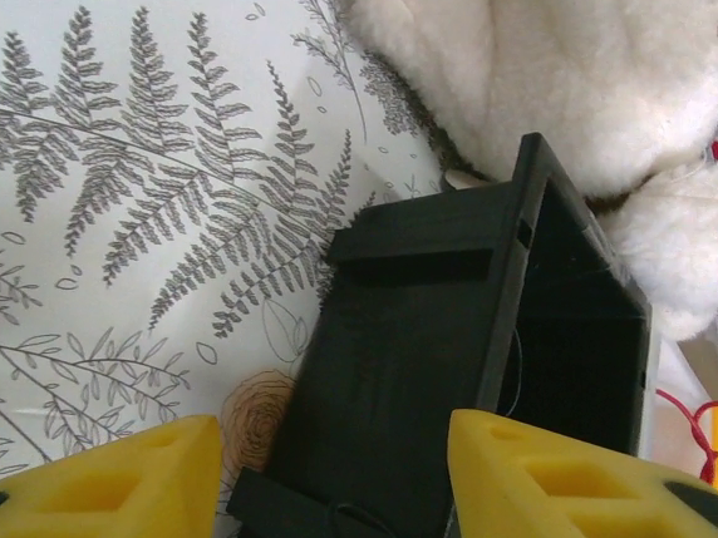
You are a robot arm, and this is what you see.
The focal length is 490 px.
Q1. Does the direction the gripper faces take it within 2 centimetres of the black plastic tray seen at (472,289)? Return a boolean.
A1. False

Q2. Exercise: find the lateral displacement from the fingertips to the white plush toy. Report lengths in cm.
A2. Right: 9.0 centimetres

Q3. How far is the white plush toy in front of your fingers, counting only the gripper's forward direction (cm)?
A3. 11.2 centimetres

